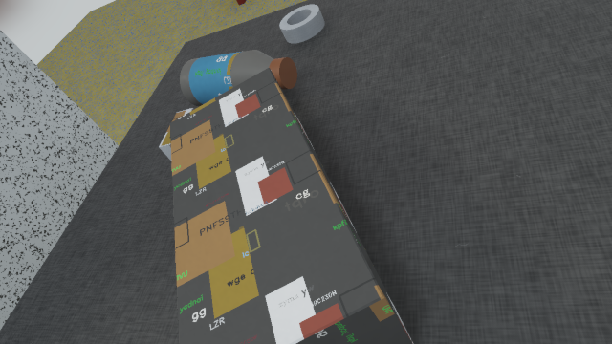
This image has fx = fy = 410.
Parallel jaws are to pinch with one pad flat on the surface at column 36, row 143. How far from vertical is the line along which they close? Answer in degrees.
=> 90
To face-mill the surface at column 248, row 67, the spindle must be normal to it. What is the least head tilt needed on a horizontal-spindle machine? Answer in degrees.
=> 50
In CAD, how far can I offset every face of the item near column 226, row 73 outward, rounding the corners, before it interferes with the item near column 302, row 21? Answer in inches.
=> 2.8
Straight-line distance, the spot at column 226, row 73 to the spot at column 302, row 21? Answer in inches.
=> 5.2
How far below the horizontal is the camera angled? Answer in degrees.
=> 41
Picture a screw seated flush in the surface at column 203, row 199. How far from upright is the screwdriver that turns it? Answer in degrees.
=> 0
